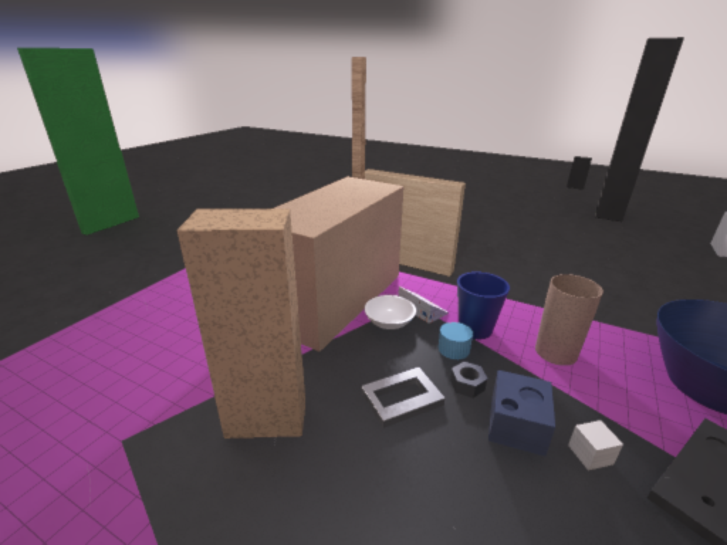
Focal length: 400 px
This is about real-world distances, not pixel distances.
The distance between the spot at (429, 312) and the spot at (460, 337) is 8.3cm.
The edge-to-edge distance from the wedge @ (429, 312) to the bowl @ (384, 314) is 0.7cm.
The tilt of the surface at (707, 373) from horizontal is 70°.
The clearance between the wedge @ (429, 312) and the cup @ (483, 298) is 2.8cm.
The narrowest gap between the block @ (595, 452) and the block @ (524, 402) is 2.4cm.
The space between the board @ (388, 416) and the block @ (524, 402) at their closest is 5.4cm.
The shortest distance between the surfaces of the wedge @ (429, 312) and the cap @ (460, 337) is 4.6cm.
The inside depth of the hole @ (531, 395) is 0.5cm.
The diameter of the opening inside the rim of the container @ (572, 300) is 5.9cm.
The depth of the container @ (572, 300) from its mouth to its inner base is 10.7cm.
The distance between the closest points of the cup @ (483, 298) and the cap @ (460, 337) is 1.2cm.
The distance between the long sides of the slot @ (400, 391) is 3.0cm.
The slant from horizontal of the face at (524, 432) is 90°.
